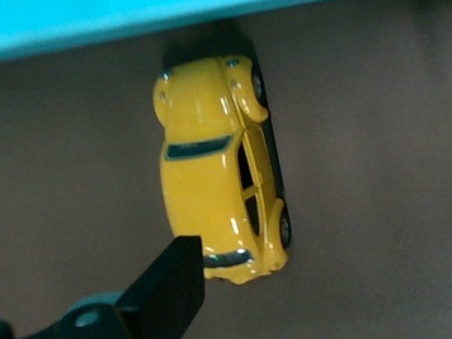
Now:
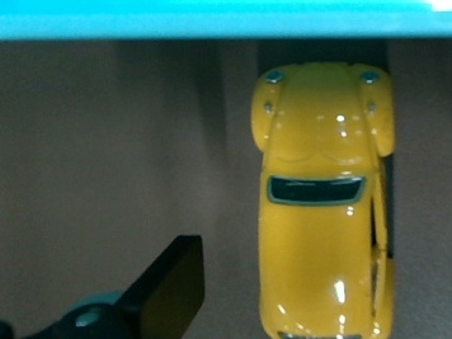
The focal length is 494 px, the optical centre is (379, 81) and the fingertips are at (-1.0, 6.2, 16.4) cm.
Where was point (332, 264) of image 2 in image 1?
[213, 199]
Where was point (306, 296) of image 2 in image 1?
[197, 225]
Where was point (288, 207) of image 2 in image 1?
[178, 163]
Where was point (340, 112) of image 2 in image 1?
[211, 91]
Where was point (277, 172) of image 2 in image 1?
[172, 140]
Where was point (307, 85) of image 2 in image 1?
[188, 76]
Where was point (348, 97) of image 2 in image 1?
[216, 79]
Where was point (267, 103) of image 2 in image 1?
[162, 93]
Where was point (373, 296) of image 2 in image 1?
[254, 220]
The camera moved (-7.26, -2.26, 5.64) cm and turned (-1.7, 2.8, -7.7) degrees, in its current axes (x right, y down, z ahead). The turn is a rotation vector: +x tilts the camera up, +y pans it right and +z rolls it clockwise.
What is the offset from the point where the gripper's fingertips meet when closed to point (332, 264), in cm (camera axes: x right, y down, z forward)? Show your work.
In image 1: (213, 199)
Lens distortion: small
With the camera's turn undone = (213, 199) rotated by (1.7, -2.8, 7.7) degrees = (173, 161)
Disparity in x = 173 − 332 = -159 px
Pixels from centre = 173 − 379 = -206 px
Depth = (focal length × move right − pixels from centre × move ahead) / disparity = (494 × (-7.26) − (-206) × 5.64) / (-159) = (-3586.44 − (-1161.84)) / (-159) = -2424.6 / (-159) = 15.2 cm
Right of the camera = (x − centre x) × depth / focal length = (332 − 379) × 15.2 / 494 = -1.4 cm
Down from the camera = (y − centre y) × depth / focal length = (264 − 81) × 15.2 / 494 = 5.6 cm
From the fingertips = (right, down, depth) − fingertips = (-1.4, 5.6, 15.2) − (-1.0, 6.2, 16.4) = (-0.4, -0.6, -1.2) cm
Is that point where the fingertips would close? yes
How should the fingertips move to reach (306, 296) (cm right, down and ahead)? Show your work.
In image 1: (197, 225)
Lens distortion: small
With the camera's turn undone = (197, 225) rotated by (1.7, -2.8, 7.7) degrees = (154, 184)
Disparity in x = 154 − 306 = -152 px
Pixels from centre = 154 − 379 = -225 px
Depth = (focal length × move right − pixels from centre × move ahead) / disparity = (494 × (-7.26) − (-225) × 5.64) / (-152) = (-3586.44 − (-1269)) / (-152) = -2317.44 / (-152) = 15.2 cm
Right of the camera = (x − centre x) × depth / focal length = (306 − 379) × 15.2 / 494 = -2.2 cm
Down from the camera = (y − centre y) × depth / focal length = (296 − 81) × 15.2 / 494 = 6.6 cm
From the fingertips = (right, down, depth) − fingertips = (-2.2, 6.6, 15.2) − (-1.0, 6.2, 16.4) = (-1.2, 0.4, -1.2) cm
Is that point where the fingertips would close? yes
